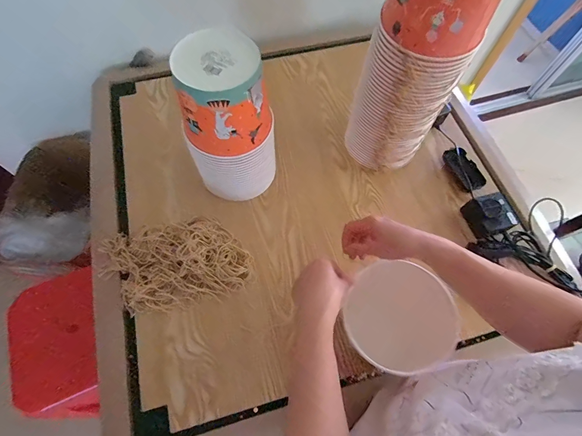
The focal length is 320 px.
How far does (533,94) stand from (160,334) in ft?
7.677

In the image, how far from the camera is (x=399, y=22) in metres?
0.446

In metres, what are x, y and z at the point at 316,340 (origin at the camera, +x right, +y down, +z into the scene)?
(0.046, 0.222, 0.577)

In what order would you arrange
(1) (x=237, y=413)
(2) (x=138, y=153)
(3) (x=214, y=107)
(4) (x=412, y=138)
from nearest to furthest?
(3) (x=214, y=107) → (1) (x=237, y=413) → (4) (x=412, y=138) → (2) (x=138, y=153)

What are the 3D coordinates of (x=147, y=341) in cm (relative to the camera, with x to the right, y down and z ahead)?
(-25.2, 21.7, 55.6)

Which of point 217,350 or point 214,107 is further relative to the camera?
point 217,350

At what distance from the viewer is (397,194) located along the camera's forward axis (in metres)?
0.700

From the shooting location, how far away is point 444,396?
33.5cm

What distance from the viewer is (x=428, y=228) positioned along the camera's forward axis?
0.672 m

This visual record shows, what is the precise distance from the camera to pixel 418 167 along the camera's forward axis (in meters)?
0.715

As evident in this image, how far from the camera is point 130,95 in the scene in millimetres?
801

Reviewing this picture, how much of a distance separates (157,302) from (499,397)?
1.688 feet

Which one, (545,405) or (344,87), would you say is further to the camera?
(344,87)

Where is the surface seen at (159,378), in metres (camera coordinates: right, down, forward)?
(-0.222, 0.271, 0.538)

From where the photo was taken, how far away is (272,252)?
2.062 feet

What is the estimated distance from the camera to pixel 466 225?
0.675 meters

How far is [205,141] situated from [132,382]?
0.426 meters

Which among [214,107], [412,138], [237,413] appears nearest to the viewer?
[214,107]

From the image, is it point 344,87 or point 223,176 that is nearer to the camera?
point 223,176

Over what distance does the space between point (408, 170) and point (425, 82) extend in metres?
0.254

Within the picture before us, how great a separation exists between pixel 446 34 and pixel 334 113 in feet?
1.130

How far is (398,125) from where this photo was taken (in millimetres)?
581

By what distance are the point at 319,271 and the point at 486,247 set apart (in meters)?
0.335
